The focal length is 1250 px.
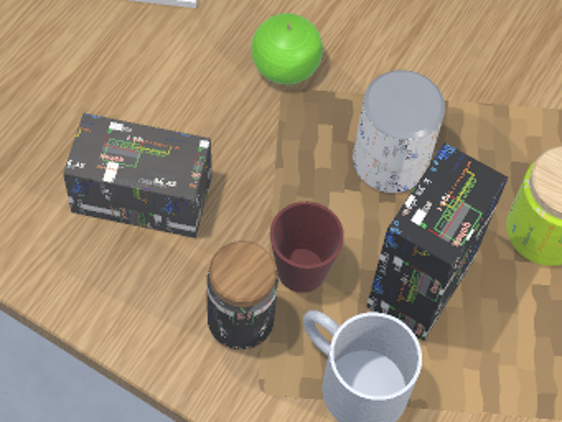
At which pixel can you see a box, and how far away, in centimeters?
(139, 175), 112.2 centimeters

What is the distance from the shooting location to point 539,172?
43.70 inches

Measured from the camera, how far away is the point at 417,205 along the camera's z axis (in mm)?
1024

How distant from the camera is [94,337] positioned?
3.717 ft

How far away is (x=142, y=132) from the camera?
44.97 inches

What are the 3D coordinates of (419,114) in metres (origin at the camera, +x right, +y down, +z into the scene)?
(0.124, -0.087, 1.127)

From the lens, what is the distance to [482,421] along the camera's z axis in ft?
3.658

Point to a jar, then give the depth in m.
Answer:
[241,295], 1.038 m

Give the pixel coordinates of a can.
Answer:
(398, 131)

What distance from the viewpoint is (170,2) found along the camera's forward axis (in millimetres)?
1298

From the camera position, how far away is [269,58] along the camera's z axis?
1.218 metres

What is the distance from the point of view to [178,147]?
3.730 ft
